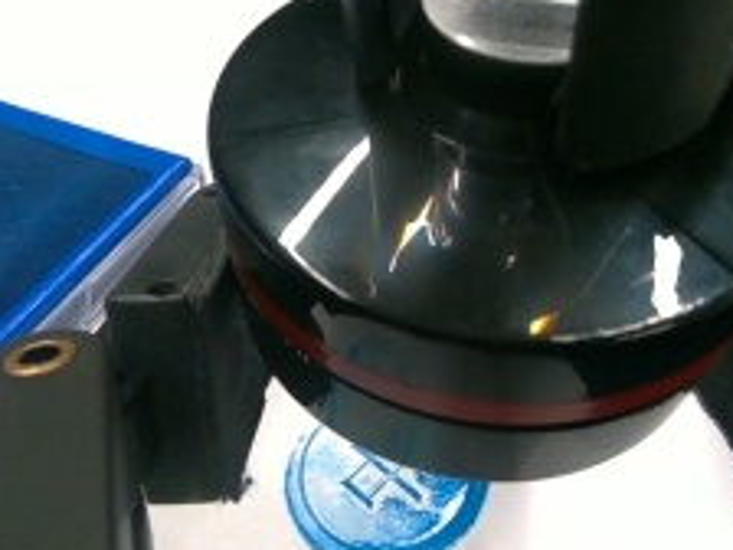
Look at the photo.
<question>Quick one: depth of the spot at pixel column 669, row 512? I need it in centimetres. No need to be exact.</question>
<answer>15 cm</answer>
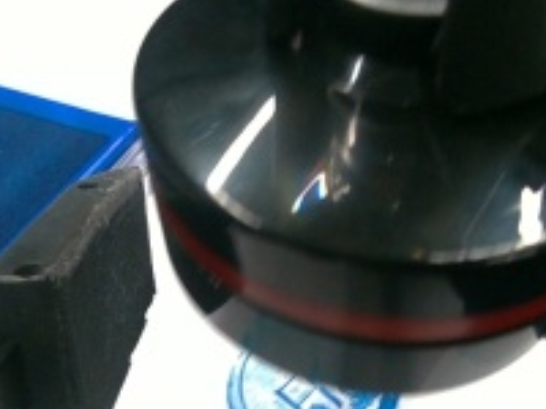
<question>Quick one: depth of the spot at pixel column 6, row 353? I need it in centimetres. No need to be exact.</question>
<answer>7 cm</answer>
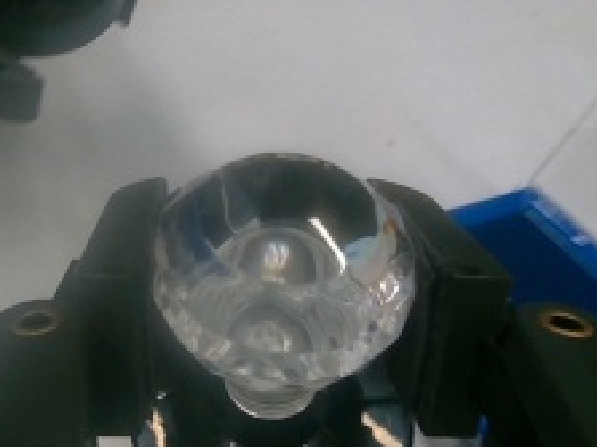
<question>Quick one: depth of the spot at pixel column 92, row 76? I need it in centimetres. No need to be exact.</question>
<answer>29 cm</answer>
